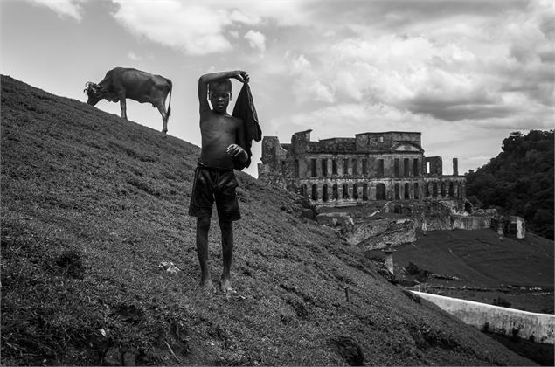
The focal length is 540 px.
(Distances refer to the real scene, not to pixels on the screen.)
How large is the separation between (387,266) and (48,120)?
62.4 ft

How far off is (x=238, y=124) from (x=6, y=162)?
623 cm

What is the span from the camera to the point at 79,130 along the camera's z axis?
1714 centimetres

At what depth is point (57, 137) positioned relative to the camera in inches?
603

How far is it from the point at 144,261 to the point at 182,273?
0.57 metres

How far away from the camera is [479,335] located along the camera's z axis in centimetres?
1611

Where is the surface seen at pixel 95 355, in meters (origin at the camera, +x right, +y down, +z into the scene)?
(-1.73, 1.64, 5.19)

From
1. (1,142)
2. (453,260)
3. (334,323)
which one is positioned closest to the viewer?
(334,323)

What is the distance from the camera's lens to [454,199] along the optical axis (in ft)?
207

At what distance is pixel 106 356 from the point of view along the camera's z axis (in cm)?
525

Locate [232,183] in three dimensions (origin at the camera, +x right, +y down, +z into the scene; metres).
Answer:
(-0.63, 0.01, 7.50)

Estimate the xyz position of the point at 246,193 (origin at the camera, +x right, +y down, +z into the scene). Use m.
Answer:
(-1.13, 0.36, 19.59)

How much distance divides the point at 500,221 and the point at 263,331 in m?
47.0

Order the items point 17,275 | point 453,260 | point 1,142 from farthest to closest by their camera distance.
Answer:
point 453,260, point 1,142, point 17,275

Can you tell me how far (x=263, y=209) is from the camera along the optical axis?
1783 cm

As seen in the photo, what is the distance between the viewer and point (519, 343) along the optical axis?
66.4ft

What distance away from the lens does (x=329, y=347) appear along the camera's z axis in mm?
7641

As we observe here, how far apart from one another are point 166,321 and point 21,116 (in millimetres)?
11998

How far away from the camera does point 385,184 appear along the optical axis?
61.8 m

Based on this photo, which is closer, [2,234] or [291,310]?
[2,234]

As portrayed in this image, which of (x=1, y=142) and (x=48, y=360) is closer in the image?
(x=48, y=360)

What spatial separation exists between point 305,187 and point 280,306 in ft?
163
